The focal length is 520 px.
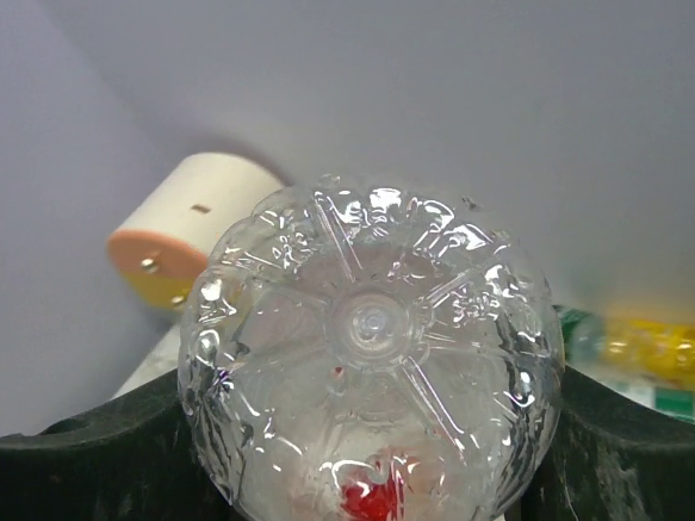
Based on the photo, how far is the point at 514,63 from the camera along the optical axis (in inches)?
16.95

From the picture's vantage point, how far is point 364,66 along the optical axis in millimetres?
523

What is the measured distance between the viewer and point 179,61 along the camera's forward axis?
0.68 m

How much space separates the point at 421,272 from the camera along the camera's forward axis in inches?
3.37

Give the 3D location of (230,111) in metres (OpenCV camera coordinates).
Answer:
(-0.153, -0.198, 0.707)

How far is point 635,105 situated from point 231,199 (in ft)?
1.62

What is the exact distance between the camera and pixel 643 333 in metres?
0.55

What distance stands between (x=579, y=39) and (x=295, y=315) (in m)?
0.40

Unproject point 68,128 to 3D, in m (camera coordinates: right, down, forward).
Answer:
(-0.399, -0.190, 0.783)

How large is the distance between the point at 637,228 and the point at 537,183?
108 millimetres

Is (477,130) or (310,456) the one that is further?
(477,130)

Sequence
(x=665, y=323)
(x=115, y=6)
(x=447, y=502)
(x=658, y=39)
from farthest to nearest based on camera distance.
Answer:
(x=115, y=6)
(x=665, y=323)
(x=658, y=39)
(x=447, y=502)

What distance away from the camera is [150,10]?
0.64 metres

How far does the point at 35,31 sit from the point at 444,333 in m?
0.84

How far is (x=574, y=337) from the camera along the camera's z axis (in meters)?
0.55

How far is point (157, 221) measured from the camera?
670 mm

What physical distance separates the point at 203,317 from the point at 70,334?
2.784ft

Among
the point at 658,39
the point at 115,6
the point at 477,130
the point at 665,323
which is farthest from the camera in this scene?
the point at 115,6

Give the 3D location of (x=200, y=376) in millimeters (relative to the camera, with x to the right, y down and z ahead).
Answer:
(-24, 19, 87)

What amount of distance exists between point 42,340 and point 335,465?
85.6cm

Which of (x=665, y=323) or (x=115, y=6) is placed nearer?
(x=665, y=323)

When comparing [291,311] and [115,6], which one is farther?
[115,6]

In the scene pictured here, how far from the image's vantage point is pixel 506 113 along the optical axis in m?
0.47
